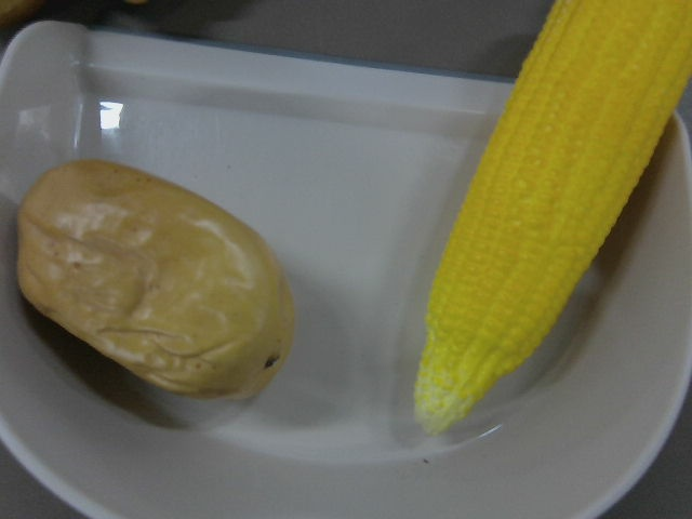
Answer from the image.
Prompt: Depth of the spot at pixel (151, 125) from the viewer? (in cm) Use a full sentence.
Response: By my estimate, the spot at pixel (151, 125) is 19.7 cm from the camera.

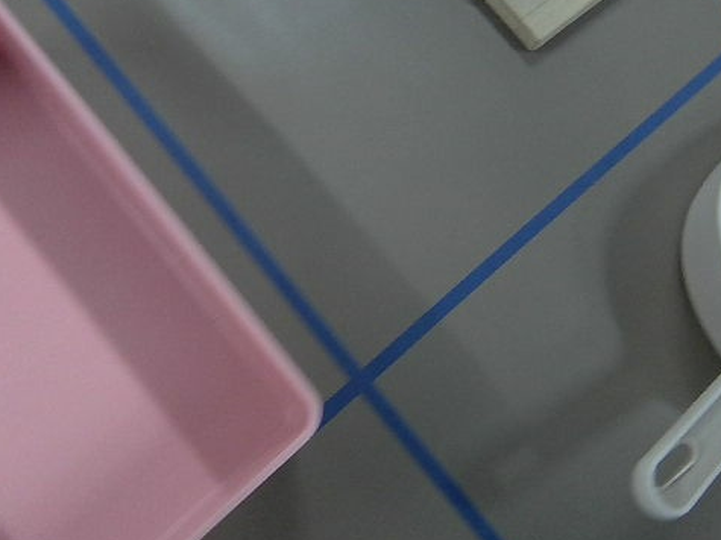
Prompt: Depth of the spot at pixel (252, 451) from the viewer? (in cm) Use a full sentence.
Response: By my estimate, the spot at pixel (252, 451) is 41.5 cm from the camera.

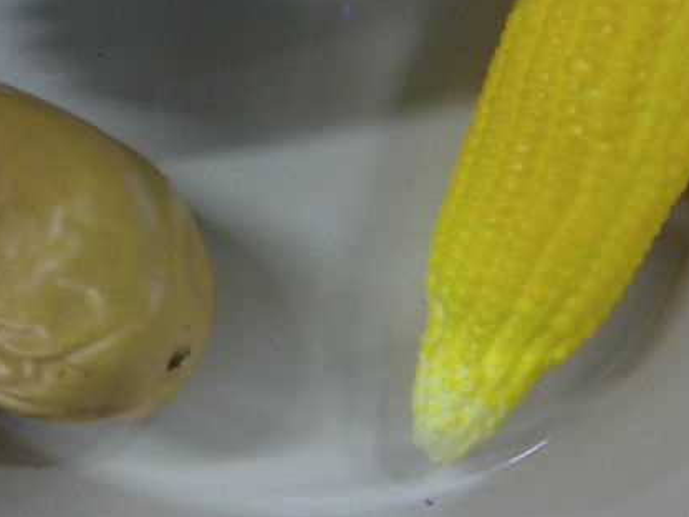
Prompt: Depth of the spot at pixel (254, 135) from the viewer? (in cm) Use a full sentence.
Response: By my estimate, the spot at pixel (254, 135) is 18.6 cm from the camera.

